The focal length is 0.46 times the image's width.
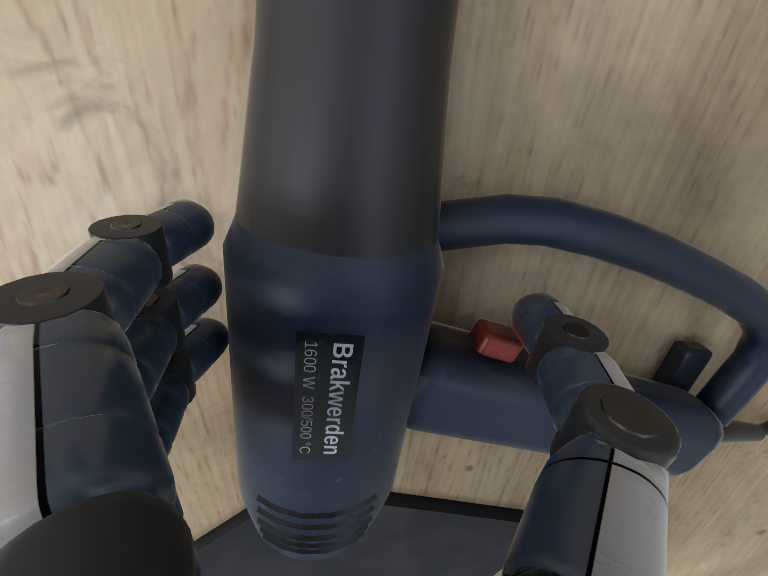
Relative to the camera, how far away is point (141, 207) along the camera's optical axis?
14.9cm

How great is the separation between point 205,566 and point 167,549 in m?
0.291

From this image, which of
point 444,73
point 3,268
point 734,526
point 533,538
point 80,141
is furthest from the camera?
point 734,526

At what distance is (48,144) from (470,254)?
17.2 centimetres

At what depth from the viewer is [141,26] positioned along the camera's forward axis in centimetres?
12.2

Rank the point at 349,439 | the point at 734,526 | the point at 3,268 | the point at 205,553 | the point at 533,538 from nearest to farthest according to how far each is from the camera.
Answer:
the point at 533,538 < the point at 349,439 < the point at 3,268 < the point at 205,553 < the point at 734,526

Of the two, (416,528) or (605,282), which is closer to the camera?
(605,282)

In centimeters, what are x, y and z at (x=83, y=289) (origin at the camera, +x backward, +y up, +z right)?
(-6.8, 0.0, -5.5)

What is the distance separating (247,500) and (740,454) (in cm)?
31.5

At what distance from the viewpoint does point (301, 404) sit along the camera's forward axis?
4.21 inches

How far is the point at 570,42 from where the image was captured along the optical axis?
13.2 cm

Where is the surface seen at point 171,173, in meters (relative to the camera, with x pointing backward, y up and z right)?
(-0.144, 0.045, -0.083)

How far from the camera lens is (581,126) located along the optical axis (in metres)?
0.145

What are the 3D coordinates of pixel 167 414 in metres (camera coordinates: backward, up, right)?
(-0.104, -0.036, -0.062)

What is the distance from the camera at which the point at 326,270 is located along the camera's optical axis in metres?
0.091

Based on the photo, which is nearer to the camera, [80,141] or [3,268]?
[80,141]

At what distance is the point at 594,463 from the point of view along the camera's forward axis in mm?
73

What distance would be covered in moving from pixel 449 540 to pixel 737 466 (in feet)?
0.677

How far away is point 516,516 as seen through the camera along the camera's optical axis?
25.6cm

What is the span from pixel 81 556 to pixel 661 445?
0.098m

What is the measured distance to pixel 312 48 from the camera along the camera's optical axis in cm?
7.7

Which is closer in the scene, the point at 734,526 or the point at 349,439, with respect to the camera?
the point at 349,439

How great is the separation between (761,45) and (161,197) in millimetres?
236
